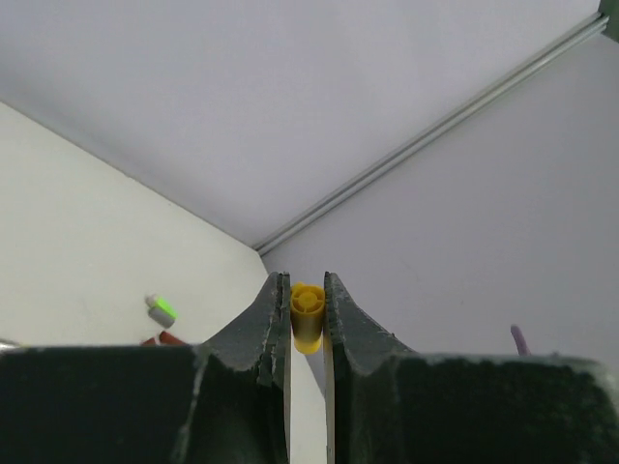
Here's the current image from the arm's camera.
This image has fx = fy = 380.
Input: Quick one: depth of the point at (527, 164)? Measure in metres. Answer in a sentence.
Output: It's 0.778 metres away.
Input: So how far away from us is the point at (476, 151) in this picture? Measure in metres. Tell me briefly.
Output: Maybe 0.835 metres.
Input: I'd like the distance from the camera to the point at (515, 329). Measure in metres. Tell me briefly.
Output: About 0.668 metres.
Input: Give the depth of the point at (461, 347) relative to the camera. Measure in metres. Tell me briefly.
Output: 0.713 metres, roughly.
